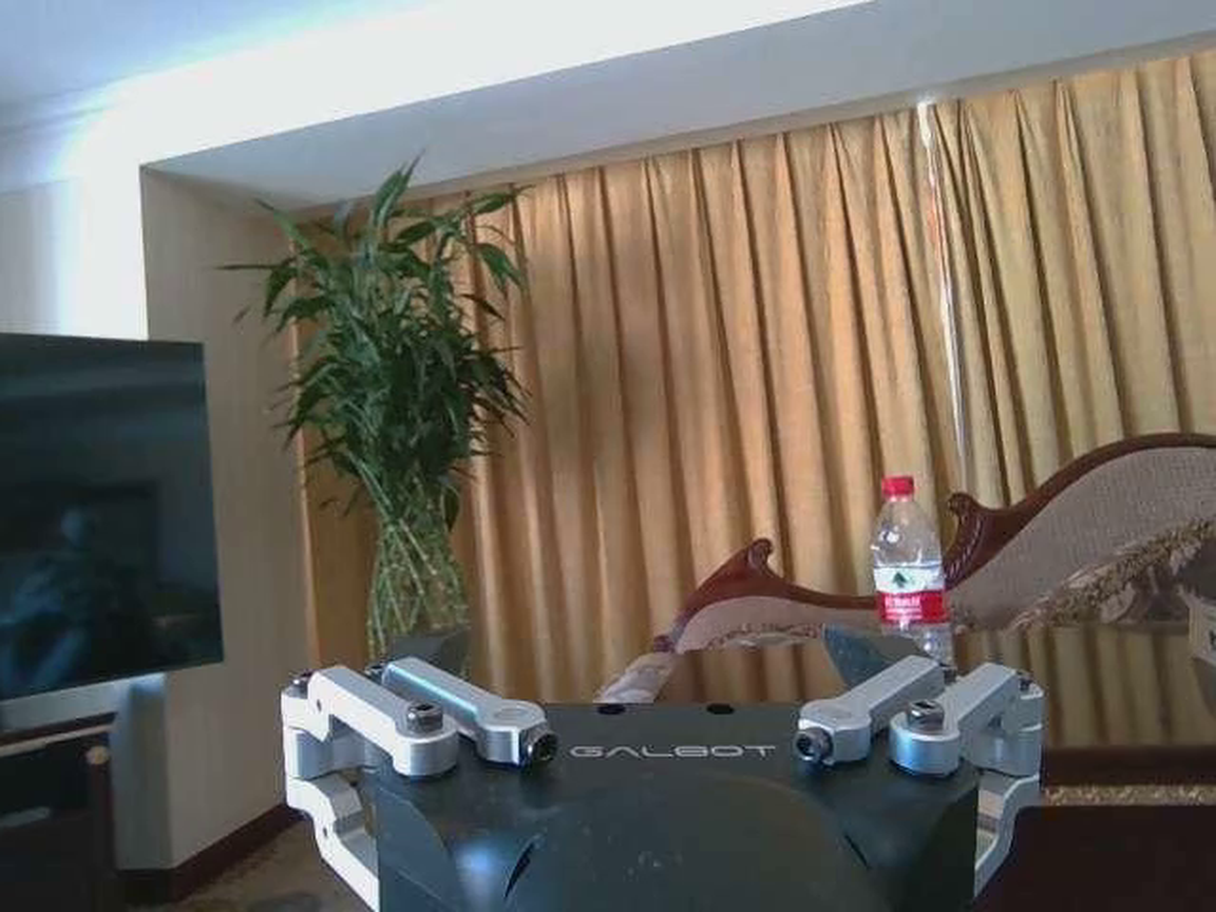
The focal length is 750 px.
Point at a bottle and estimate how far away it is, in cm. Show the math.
Location: (905, 550)
Opposite edges: (875, 577), (941, 568)
Span in the image = sqrt((941 - 875)**2 + (577 - 568)**2) = 67 px
Actual span ~ 6.2 cm
Depth = focal length * actual span / span in the image = 750 * 6.2 / 67 = 69.4 cm
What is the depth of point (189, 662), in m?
2.060
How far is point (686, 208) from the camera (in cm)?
278.0
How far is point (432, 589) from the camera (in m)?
2.181
